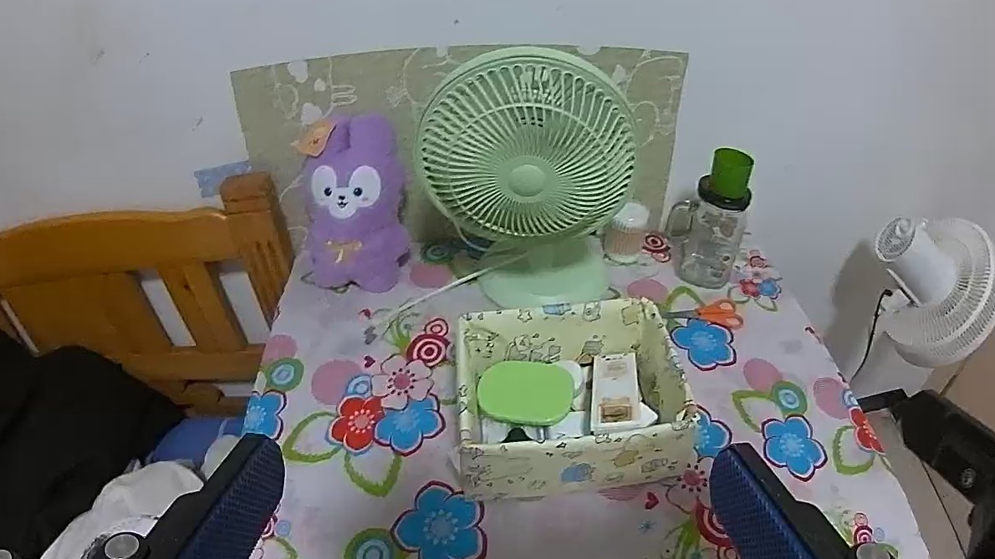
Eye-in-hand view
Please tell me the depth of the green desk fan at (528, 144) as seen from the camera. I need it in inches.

17.2in

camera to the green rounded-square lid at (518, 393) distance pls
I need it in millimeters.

482mm

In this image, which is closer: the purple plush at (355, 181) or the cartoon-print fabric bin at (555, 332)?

the cartoon-print fabric bin

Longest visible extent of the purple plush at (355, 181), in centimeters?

21.7cm

